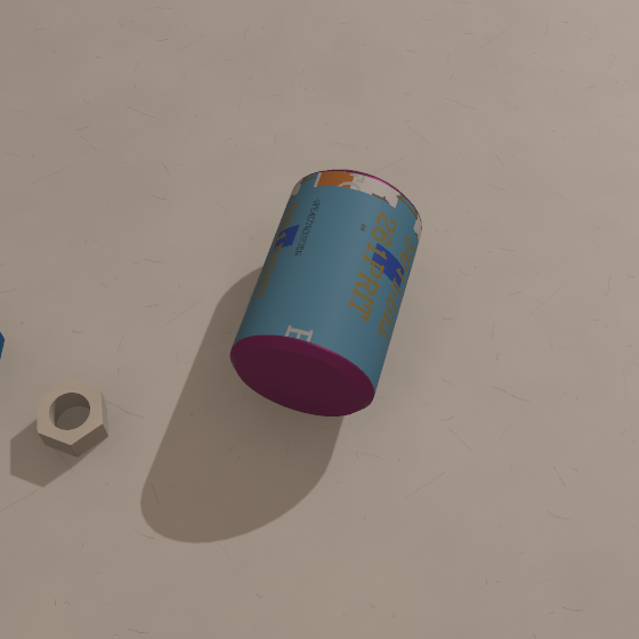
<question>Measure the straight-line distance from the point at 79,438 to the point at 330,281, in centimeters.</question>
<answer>14.7</answer>
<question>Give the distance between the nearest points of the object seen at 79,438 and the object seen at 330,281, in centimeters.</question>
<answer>6.9</answer>
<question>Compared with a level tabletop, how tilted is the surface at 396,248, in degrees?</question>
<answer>50</answer>
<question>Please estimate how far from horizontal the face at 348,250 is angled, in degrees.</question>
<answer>11</answer>
